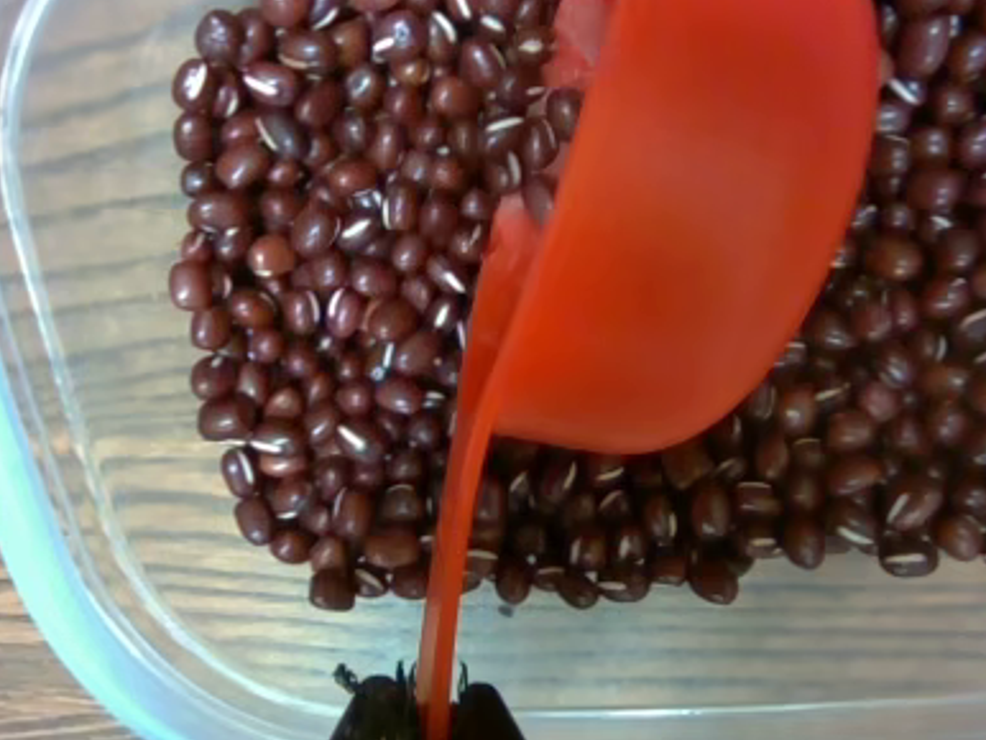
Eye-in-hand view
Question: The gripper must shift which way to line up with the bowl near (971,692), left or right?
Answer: Right

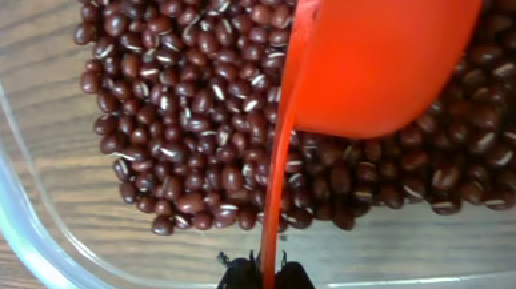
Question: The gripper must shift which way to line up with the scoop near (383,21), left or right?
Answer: Right

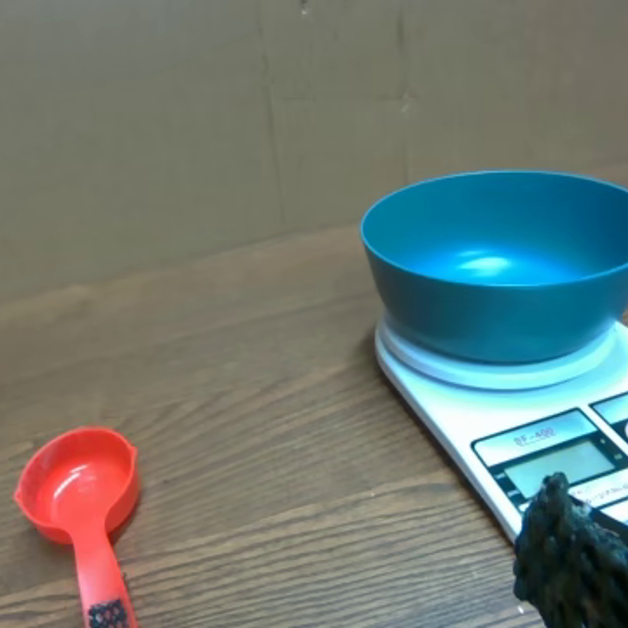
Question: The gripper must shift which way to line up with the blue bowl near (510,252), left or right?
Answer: Right

